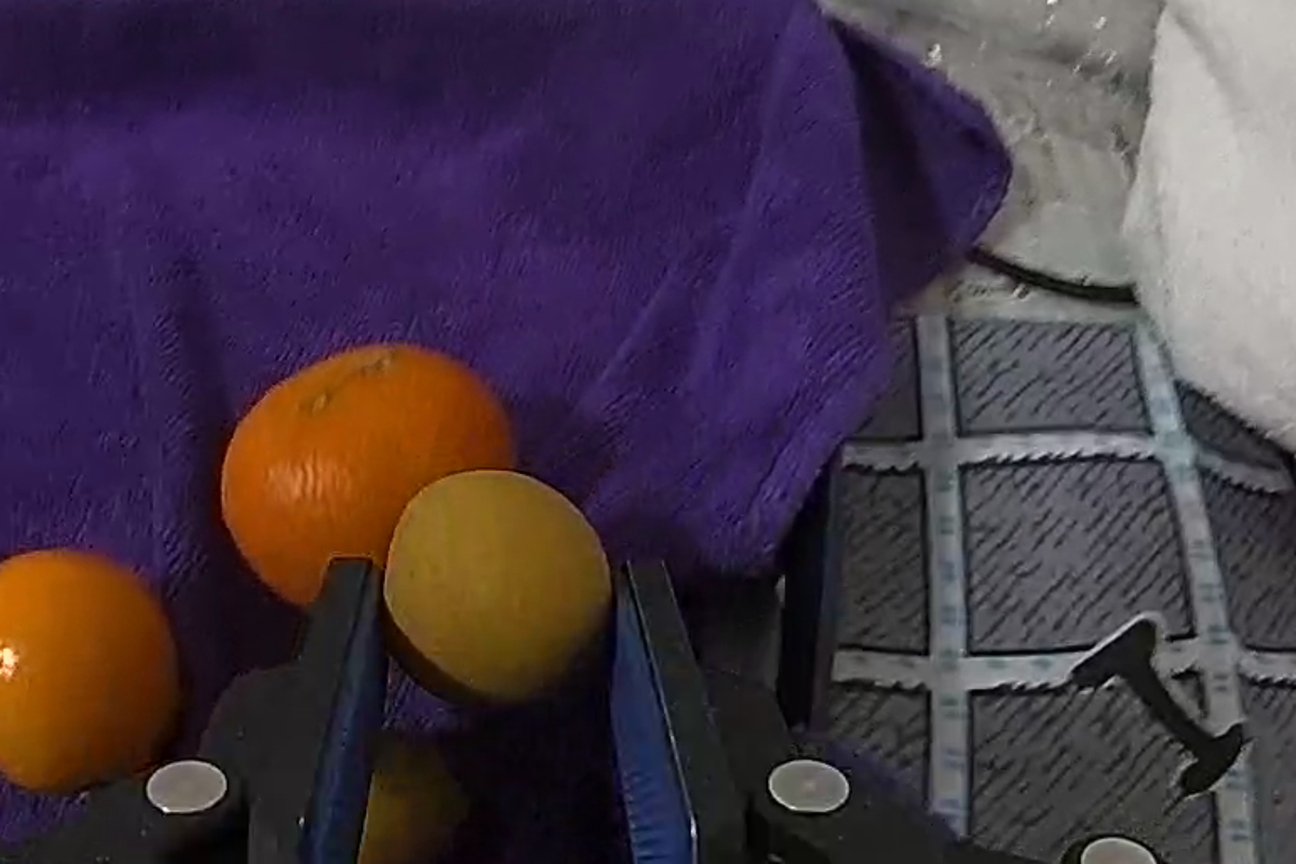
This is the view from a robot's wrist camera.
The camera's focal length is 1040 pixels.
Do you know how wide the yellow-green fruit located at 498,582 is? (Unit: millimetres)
24 millimetres
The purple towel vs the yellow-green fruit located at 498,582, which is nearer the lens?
the yellow-green fruit
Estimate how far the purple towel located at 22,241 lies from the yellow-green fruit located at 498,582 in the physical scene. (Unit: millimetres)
160 millimetres
